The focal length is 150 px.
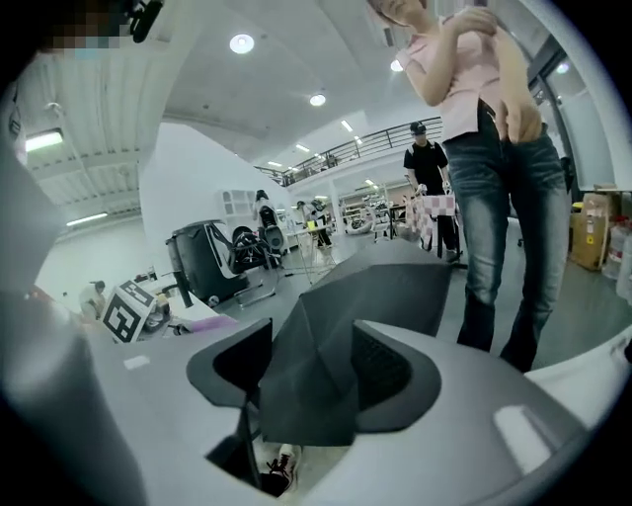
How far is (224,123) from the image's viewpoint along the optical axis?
4.418m

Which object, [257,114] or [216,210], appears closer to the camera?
[216,210]

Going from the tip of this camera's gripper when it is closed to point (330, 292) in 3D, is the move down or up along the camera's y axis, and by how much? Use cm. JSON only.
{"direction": "down", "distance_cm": 8.0}

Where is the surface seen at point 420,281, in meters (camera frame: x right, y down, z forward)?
(0.253, 0.080, 0.308)

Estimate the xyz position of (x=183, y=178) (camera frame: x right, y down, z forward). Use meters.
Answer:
(-2.524, -1.339, 2.199)

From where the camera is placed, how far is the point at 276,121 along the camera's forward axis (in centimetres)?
520.0

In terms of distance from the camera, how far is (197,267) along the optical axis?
1.593 metres

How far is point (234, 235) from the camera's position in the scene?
6.059 ft

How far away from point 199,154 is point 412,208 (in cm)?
403.8

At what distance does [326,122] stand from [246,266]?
7.136 metres

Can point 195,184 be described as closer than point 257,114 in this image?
Yes

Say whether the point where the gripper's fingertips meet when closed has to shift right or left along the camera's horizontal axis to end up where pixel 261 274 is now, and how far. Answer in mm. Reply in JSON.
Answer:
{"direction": "left", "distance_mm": 990}

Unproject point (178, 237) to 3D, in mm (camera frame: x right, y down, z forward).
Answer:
(-1795, -130, 1587)

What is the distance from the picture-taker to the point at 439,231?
1.172m

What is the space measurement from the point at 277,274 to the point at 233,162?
121.99 inches

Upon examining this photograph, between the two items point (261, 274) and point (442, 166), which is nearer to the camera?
point (442, 166)

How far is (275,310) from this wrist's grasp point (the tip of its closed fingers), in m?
1.407

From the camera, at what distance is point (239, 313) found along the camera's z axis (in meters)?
1.377

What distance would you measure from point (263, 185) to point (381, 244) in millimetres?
4304

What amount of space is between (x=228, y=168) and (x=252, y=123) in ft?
12.499

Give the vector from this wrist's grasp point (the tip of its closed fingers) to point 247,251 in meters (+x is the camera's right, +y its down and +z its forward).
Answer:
(-0.733, -0.008, 1.487)

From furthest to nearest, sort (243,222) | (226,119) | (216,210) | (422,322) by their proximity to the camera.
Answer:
(226,119) > (243,222) > (216,210) > (422,322)

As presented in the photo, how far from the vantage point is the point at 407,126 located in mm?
3885

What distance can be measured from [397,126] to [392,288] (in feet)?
21.037

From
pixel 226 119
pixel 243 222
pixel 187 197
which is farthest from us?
pixel 226 119

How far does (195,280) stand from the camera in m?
1.588

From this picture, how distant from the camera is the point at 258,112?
14.672 feet
